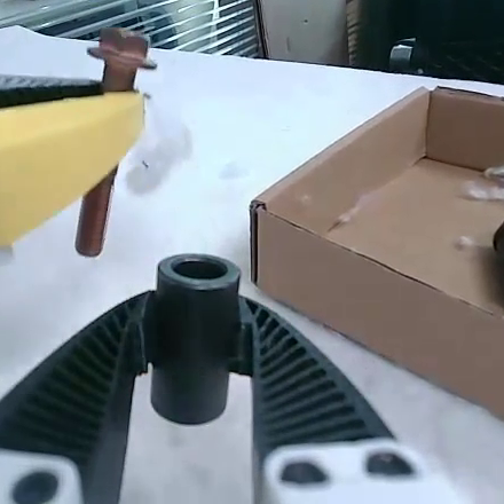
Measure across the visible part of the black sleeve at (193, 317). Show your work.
Real size ≈ 4.1 cm
Edges: (193, 253), (193, 424)
Apparent size = 424 - 253 = 171 px
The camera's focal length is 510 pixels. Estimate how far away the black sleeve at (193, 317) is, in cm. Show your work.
Depth = focal length · real size / apparent size = 510 · 4.1 / 171 = 12.2 cm
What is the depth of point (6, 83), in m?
0.151
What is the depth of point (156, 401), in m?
0.128
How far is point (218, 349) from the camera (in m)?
0.119
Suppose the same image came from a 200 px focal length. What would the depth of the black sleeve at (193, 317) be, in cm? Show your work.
Depth = focal length · real size / apparent size = 200 · 4.1 / 171 = 4.8 cm
